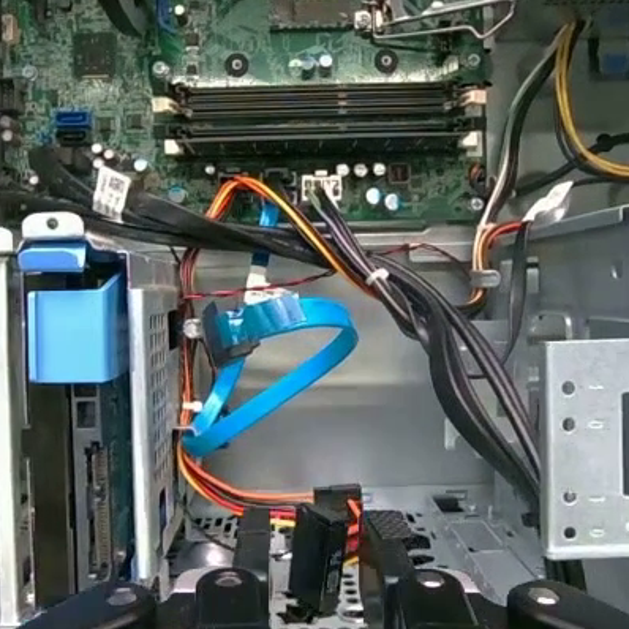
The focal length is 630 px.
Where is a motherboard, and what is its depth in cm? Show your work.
Location: (188, 49)
Endpoints: (2, 67), (489, 67)
Span in the image = 489 - 2 = 487 px
Physical span: about 24.5 cm
Distance from the camera = focal length * physical span / span in the image = 630 * 24.5 / 487 = 31.7 cm
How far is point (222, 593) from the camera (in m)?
0.110
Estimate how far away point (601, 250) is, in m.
0.205
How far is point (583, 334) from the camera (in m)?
0.219
